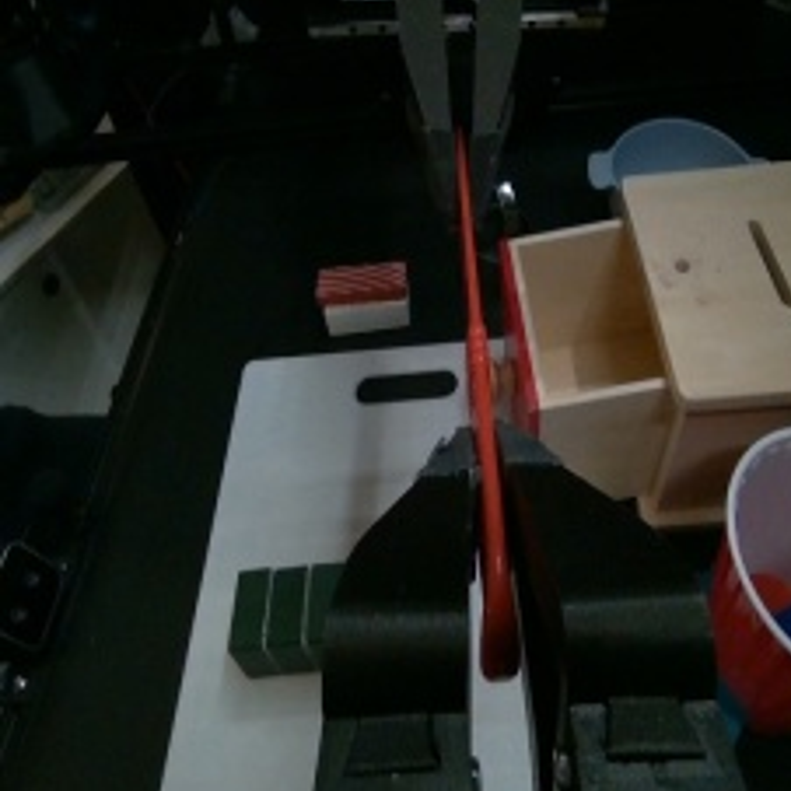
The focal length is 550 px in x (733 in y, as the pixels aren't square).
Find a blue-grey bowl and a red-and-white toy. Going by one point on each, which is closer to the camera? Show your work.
Blue-grey bowl: at (666, 155), depth ≈ 52.0 cm
Red-and-white toy: at (365, 295), depth ≈ 43.3 cm
Compare the depths: 43.3 < 52.0
Closer: red-and-white toy
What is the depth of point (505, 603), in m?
0.099
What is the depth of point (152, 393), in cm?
42.8
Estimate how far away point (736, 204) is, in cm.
35.9
